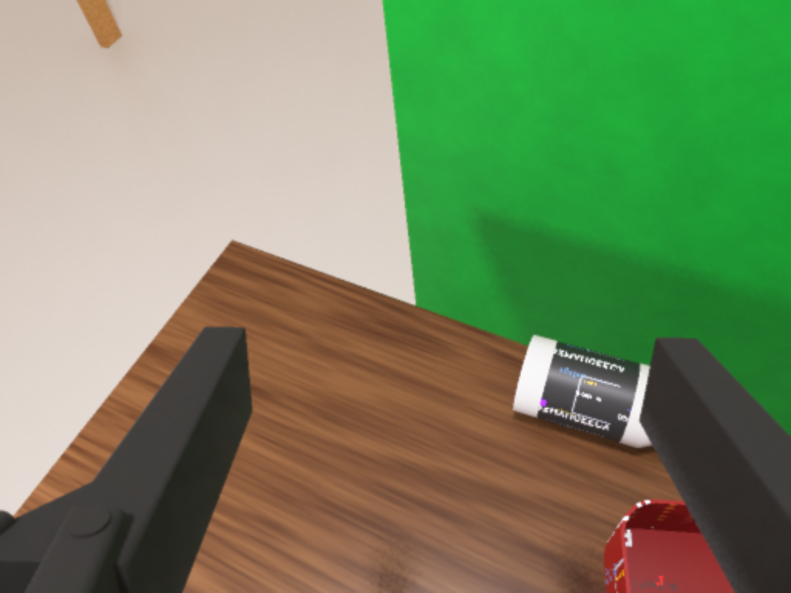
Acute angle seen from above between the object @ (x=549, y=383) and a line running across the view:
21 degrees
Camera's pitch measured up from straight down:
35 degrees
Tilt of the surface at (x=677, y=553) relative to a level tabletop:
0 degrees
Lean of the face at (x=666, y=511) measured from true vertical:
0 degrees
